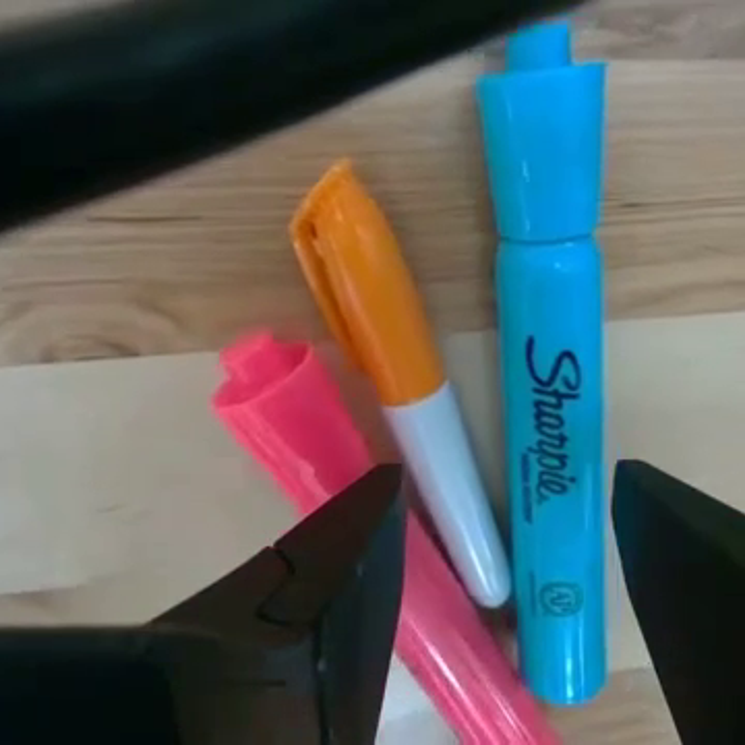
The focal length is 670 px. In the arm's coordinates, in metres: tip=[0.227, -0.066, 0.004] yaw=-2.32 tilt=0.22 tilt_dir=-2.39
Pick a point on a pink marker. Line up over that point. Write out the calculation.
Pink marker: at (278, 404)
Spot straight below the gripper: (503, 472)
Gap right in the picture ≈ -0.037 m
Gap up in the picture ≈ 0.016 m
Picture right, in the arm's axes = (cos(yaw), sin(yaw)) = (cos(-2.32), sin(-2.32)) = (-0.681, -0.732)
Picture up, in the arm's axes = (-sin(yaw), cos(yaw)) = (0.732, -0.681)
Move = gap right · picture right + gap up · picture up = -0.037 · (-0.681, -0.732) + 0.016 · (0.732, -0.681) = (0.037, 0.016) m
New position = tip + move = (0.227, -0.066) + (0.037, 0.016) = (0.264, -0.050) m
Distance to move = √(0.037² + 0.016²) = 0.040 m
Lined up before moving (within 0.02 m)? 0.040 ≥ 0.02, so no
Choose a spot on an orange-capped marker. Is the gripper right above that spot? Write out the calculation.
Orange-capped marker: at (348, 249)
Spot straight below the gripper: (503, 472)
Gap right in the picture ≈ -0.025 m
Gap up in the picture ≈ 0.040 m
Picture right, in the arm's axes = (cos(yaw), sin(yaw)) = (cos(-2.32), sin(-2.32)) = (-0.681, -0.732)
Picture up, in the arm's axes = (-sin(yaw), cos(yaw)) = (0.732, -0.681)
Move = gap right · picture right + gap up · picture up = -0.025 · (-0.681, -0.732) + 0.040 · (0.732, -0.681) = (0.046, -0.009) m
New position = tip + move = (0.227, -0.066) + (0.046, -0.009) = (0.273, -0.075) m
Distance to move = √(0.046² + (-0.009)²) = 0.047 m
Lined up (within 0.02 m)? 0.047 ≥ 0.02, so no
